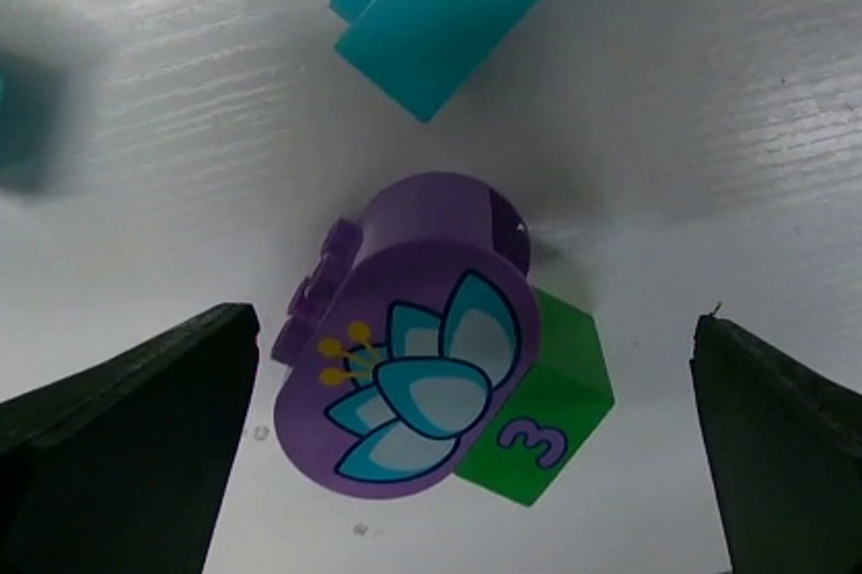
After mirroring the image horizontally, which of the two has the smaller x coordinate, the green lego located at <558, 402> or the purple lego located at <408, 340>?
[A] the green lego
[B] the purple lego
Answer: A
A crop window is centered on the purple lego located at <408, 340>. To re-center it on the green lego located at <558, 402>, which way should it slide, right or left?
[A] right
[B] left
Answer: A
